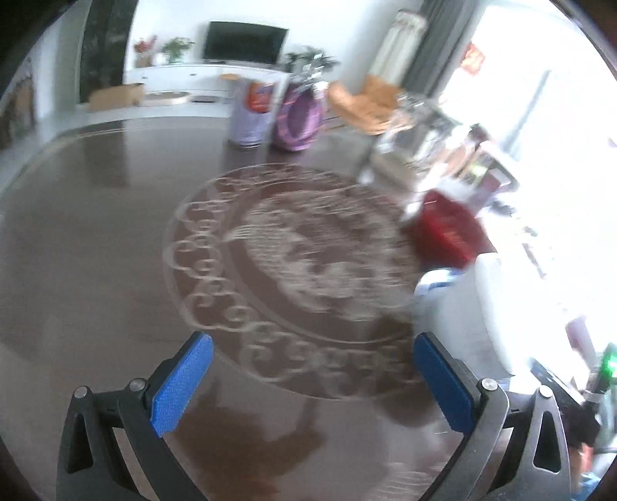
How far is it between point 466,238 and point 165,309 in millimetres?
445

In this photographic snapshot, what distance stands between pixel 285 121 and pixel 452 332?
36.1 centimetres

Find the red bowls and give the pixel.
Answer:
[447,227]

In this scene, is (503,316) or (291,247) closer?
(503,316)

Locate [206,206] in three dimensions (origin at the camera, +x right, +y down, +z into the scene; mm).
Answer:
(-118, -65, 241)

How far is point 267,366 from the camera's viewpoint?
162mm

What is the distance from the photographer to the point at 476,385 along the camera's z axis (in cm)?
6.2

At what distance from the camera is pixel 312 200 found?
1.002ft

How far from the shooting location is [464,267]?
25.8 centimetres

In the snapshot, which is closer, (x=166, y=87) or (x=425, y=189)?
(x=425, y=189)

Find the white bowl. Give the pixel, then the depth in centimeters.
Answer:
(490, 308), 12.9 centimeters

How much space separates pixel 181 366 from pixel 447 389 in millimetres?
106

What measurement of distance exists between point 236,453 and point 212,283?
135 mm

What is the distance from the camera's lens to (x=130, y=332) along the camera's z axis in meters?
0.137

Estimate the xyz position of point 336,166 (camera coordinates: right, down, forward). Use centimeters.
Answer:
(4.2, -17.5, 39.7)

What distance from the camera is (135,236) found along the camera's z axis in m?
0.187

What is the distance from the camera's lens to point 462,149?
1.388 feet

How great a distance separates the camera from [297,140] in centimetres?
35.2

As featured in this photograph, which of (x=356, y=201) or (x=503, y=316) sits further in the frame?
(x=356, y=201)
